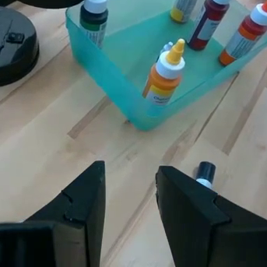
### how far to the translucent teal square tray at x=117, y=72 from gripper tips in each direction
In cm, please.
Left 0.4 centimeters, up 1.8 centimeters, forward 19.5 centimeters.

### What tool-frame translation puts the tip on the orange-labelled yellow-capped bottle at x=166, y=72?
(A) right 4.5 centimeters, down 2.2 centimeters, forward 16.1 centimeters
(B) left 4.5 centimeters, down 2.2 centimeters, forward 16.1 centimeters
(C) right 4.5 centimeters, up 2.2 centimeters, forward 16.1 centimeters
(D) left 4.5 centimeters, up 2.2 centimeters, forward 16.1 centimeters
(C)

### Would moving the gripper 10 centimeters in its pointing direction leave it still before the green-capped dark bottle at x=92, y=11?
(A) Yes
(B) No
(A)

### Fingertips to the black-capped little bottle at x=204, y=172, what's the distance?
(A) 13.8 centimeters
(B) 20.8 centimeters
(B)

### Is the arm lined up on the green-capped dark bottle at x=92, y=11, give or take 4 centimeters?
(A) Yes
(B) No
(B)

